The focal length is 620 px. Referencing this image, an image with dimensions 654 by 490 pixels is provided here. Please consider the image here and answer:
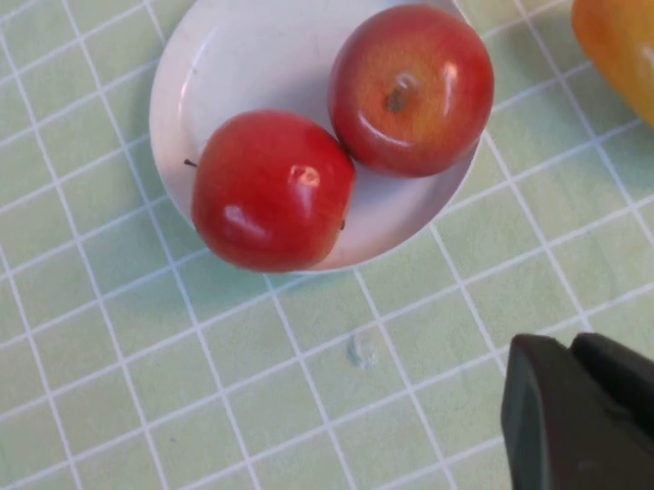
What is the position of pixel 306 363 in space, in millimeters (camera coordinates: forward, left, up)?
(336, 9, -60)

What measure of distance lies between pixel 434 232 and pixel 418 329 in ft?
0.17

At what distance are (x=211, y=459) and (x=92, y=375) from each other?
0.09m

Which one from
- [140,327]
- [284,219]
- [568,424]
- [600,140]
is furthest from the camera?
[140,327]

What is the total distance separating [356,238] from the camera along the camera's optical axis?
0.34 metres

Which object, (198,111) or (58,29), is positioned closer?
(198,111)

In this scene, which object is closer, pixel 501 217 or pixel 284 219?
pixel 284 219

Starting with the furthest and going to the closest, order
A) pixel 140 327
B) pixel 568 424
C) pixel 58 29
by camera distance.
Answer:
pixel 58 29
pixel 140 327
pixel 568 424

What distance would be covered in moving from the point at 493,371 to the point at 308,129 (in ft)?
0.51

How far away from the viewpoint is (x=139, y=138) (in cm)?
37.4

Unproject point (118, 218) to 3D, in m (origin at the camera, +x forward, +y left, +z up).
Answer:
(0.369, 0.122, 0.021)

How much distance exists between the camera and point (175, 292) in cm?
35.6

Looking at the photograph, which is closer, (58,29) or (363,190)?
(363,190)

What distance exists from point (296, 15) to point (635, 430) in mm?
331

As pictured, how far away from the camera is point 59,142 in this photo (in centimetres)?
38.4

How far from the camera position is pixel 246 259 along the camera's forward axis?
29.3 centimetres

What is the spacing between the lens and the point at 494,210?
1.083 feet

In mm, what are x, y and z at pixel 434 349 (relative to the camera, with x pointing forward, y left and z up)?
(325, -59, -51)

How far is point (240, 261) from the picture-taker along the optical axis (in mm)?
295

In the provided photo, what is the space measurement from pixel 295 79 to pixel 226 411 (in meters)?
0.19

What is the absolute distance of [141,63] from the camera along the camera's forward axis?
0.38 meters

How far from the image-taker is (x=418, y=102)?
270 mm

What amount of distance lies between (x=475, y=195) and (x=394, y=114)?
0.08 meters
